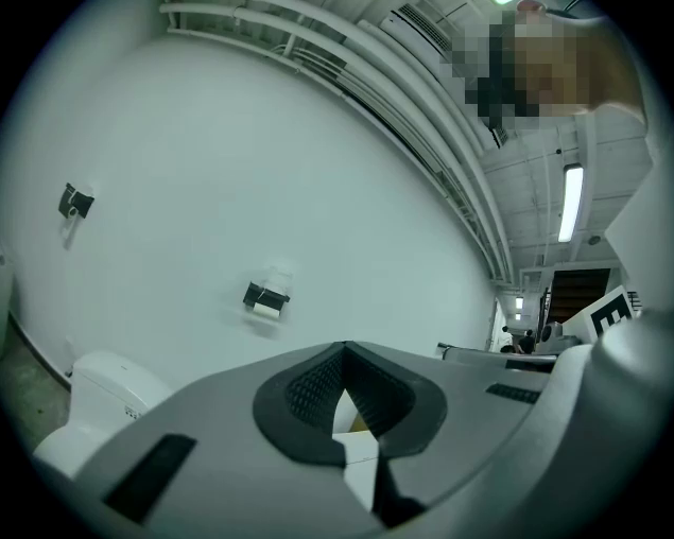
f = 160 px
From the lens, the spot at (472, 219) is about 1567 millimeters away.
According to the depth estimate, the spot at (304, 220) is 738 millimeters from the camera.
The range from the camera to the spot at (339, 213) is 833 millimeters.
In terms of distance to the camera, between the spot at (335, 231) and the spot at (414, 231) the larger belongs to the spot at (414, 231).
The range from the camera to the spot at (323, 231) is 787 millimeters.
